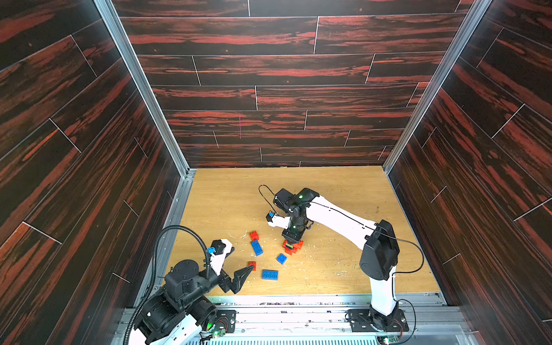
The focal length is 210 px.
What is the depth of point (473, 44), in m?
0.736
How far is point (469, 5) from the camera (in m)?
0.692
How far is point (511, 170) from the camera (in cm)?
59.1
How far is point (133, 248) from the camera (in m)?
0.826
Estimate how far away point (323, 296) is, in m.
0.828
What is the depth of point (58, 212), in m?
0.540
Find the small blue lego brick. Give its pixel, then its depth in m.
(281, 258), 0.884 m
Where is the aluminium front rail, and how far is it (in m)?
(263, 318), 0.766 m
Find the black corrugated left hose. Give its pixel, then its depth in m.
(128, 332), 0.465 m
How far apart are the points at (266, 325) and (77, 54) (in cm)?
103.1
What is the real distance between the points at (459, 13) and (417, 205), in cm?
71.9
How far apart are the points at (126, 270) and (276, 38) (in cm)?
100.0
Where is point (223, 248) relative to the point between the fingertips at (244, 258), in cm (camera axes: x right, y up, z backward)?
-4.0, 5.8, 10.2
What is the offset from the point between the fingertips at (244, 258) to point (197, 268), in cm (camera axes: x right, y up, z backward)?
-8.8, 2.8, 16.1
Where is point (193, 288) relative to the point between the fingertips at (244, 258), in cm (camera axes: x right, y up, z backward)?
-9.8, -2.3, 15.8
